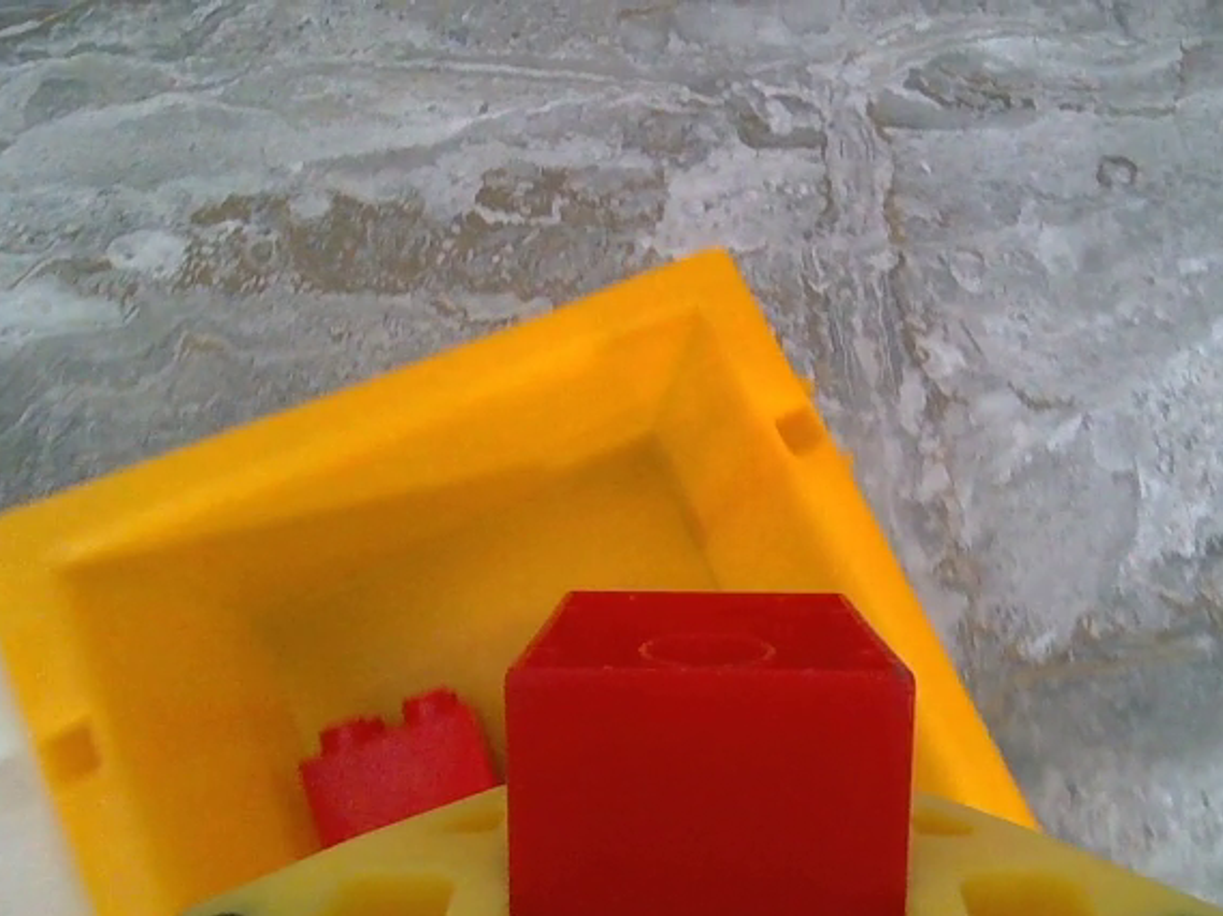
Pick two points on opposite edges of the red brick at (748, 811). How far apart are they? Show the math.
True size ≈ 2.5 cm
Edge pixels: (508, 811), (910, 811)
Size in the image = 910 - 508 = 402 px
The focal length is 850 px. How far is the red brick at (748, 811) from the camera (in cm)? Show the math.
Depth = focal length * true size / size in the image = 850 * 2.5 / 402 = 5.3 cm
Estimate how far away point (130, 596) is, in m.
0.125
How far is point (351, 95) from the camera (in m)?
0.219
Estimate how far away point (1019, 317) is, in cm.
23.7
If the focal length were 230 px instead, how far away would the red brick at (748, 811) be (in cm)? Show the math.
Depth = focal length * true size / size in the image = 230 * 2.5 / 402 = 1.4 cm
